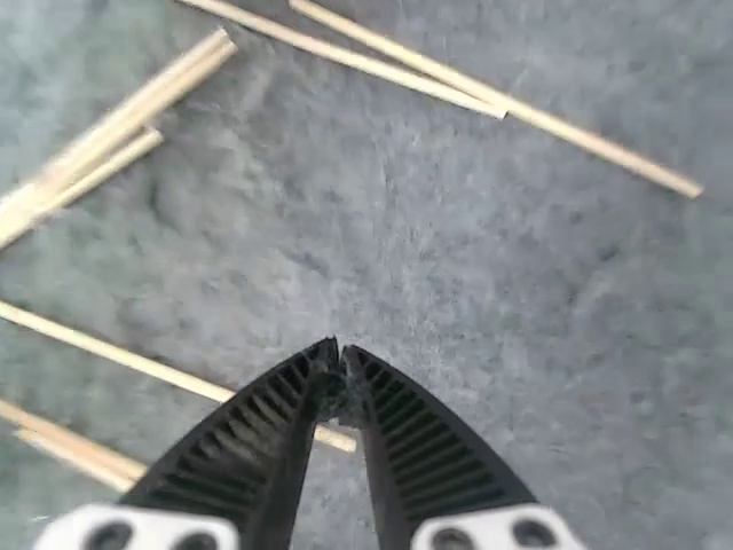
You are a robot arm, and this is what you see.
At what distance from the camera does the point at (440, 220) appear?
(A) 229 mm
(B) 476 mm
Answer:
(A) 229 mm
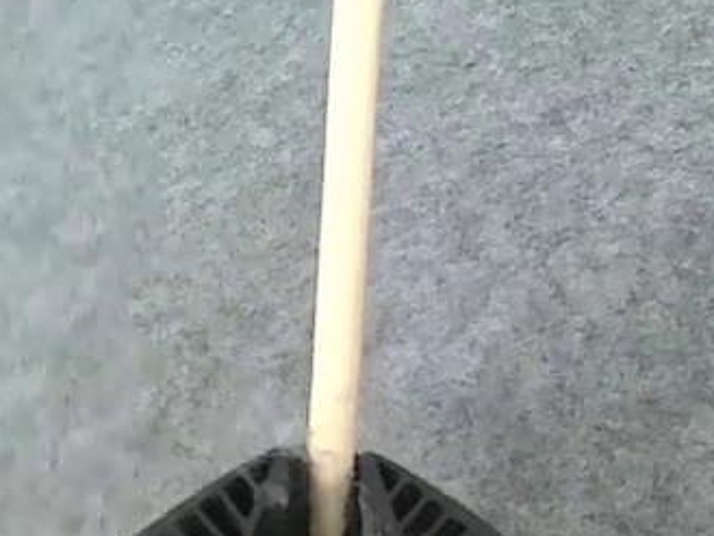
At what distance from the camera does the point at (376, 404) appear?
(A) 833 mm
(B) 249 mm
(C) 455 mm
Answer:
(B) 249 mm
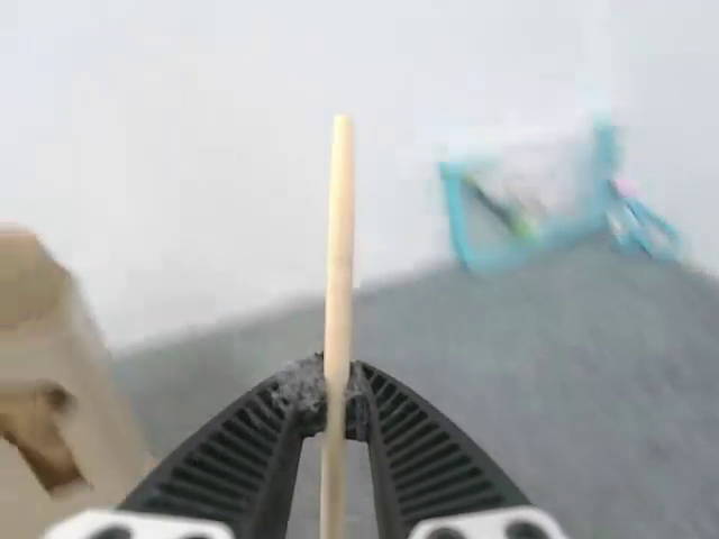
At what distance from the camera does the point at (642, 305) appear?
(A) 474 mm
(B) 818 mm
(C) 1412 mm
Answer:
(A) 474 mm
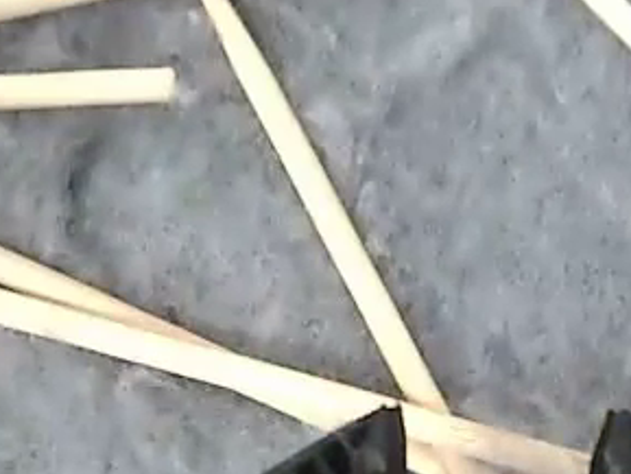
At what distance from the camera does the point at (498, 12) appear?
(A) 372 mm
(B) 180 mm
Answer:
(B) 180 mm
